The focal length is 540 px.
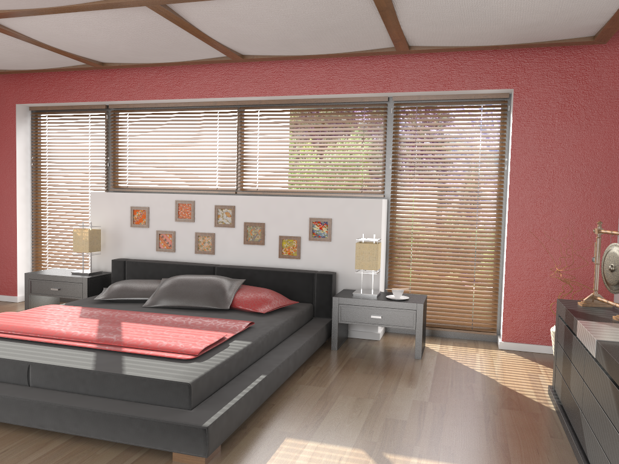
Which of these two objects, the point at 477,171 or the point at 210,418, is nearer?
the point at 210,418

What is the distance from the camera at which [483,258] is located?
4576mm

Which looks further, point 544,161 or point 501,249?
point 501,249

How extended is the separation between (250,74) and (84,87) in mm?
1786

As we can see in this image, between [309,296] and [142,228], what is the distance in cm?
182

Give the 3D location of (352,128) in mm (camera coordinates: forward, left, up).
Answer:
(4827, -384, 928)

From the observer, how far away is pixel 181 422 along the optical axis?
236 cm

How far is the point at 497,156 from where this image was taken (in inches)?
177

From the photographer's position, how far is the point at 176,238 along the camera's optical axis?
506cm

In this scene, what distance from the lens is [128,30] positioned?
3789 mm

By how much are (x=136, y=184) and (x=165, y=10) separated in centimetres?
239

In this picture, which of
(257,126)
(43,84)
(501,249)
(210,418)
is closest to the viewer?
(210,418)

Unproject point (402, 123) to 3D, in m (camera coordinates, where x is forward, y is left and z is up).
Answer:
(4.71, -0.82, 0.95)

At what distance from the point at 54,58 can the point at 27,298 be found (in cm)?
222

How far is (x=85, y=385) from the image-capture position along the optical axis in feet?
8.72

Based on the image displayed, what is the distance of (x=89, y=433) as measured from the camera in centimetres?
248

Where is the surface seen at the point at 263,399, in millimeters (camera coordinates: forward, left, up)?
(2961, 252, -927)

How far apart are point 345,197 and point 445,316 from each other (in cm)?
138

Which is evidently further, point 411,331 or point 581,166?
point 411,331

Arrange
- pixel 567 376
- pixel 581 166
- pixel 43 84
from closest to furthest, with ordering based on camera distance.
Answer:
pixel 567 376 → pixel 581 166 → pixel 43 84

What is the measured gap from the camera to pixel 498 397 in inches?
129

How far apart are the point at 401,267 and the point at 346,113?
4.83 feet

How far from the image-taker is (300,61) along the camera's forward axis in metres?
4.74
